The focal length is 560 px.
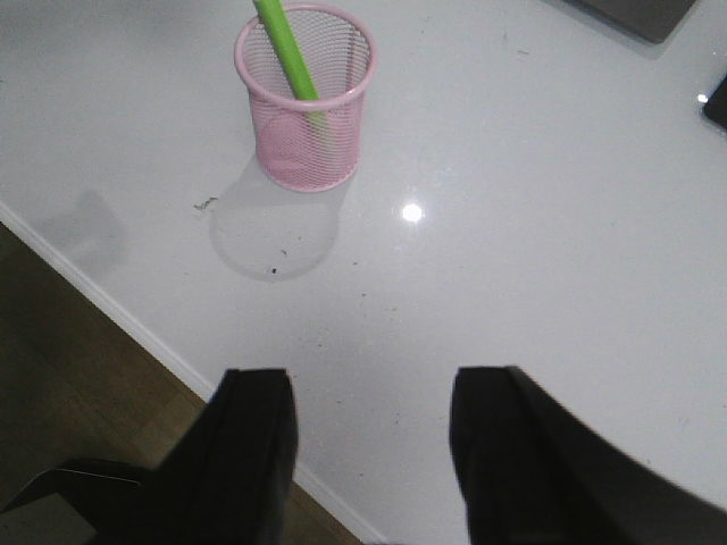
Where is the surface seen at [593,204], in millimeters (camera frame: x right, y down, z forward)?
(182, -42, 438)

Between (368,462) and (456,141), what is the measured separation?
0.850 feet

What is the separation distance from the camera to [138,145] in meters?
0.434

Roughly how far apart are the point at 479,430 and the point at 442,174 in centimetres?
36.4

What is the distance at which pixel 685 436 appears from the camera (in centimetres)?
36.2

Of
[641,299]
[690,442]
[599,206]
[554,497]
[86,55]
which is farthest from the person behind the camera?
[86,55]

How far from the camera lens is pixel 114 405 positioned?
1.106 metres

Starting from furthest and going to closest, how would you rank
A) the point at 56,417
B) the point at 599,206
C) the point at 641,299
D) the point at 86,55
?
the point at 56,417, the point at 86,55, the point at 599,206, the point at 641,299

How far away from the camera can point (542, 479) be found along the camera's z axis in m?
0.083

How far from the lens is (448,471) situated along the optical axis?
34.3cm

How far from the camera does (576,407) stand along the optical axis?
1.200ft

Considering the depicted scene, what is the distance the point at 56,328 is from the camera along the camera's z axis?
1168 millimetres

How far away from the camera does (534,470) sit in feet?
0.278

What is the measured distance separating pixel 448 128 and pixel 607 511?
0.419 m

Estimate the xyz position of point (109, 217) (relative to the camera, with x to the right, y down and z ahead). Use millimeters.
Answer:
(-180, -30, 405)

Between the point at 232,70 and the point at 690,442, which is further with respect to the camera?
the point at 232,70

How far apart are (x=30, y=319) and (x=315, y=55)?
3.441ft

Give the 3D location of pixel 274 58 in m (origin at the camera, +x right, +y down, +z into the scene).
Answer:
(-0.059, -0.139, 0.388)

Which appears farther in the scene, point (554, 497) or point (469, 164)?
point (469, 164)

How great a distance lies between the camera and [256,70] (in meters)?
0.375

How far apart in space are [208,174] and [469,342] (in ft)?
0.755

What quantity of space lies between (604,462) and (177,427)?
3.705 ft
